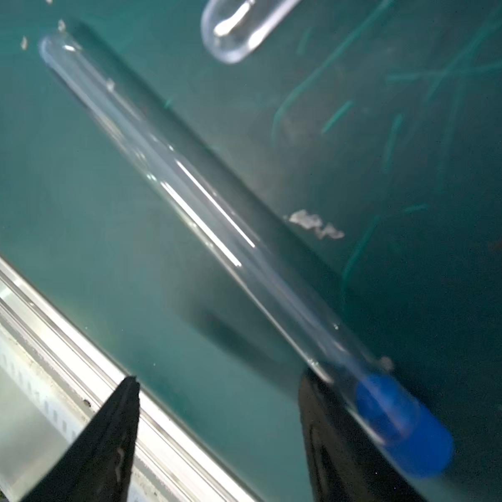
Relative to the jaws, the side-to-side position of the blue stopper at (418, 441) is 5.5 cm right.
